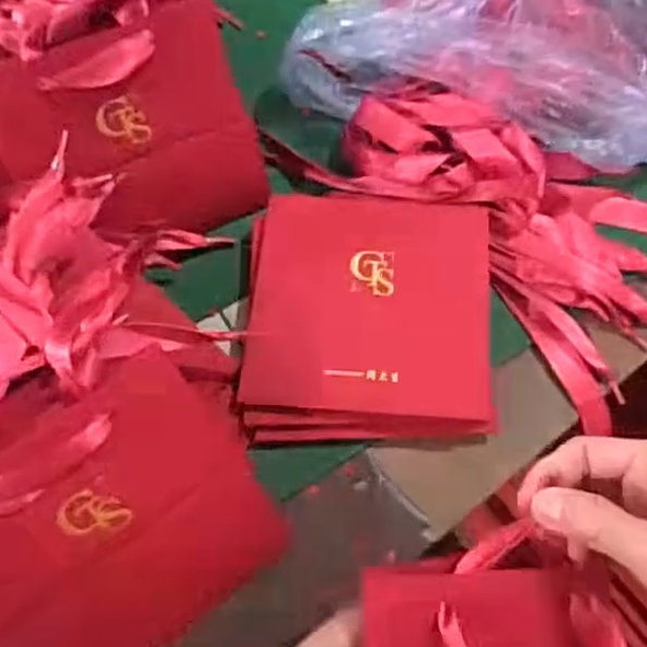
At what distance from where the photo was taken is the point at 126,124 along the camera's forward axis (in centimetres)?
42.8

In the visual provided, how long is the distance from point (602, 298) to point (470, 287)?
89 mm

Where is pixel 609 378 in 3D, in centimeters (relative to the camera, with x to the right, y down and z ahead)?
(17.5, 3.3, 43.8)

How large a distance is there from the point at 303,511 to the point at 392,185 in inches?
8.23

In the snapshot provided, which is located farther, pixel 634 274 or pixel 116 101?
pixel 634 274

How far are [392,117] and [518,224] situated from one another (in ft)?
0.36

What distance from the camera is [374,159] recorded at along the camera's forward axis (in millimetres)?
477

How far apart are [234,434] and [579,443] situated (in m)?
0.18

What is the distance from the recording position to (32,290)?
14.93 inches

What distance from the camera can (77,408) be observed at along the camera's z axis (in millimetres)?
340

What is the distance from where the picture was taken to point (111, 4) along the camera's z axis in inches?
15.77

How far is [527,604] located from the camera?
13.12 inches

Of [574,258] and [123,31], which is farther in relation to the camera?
[574,258]

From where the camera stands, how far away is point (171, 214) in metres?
0.45

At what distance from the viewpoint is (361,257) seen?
1.459ft

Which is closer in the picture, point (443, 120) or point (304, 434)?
point (304, 434)

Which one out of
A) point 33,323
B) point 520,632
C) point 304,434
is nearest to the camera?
point 520,632

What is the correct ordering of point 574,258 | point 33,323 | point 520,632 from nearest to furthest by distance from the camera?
point 520,632
point 33,323
point 574,258

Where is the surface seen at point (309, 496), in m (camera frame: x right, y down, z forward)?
(-0.007, 0.097, 0.414)

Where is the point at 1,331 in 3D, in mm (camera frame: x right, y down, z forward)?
(-157, 4, 368)

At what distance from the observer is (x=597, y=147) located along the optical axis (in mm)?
445

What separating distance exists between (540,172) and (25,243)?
300mm

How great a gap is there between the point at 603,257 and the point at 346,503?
0.23 meters
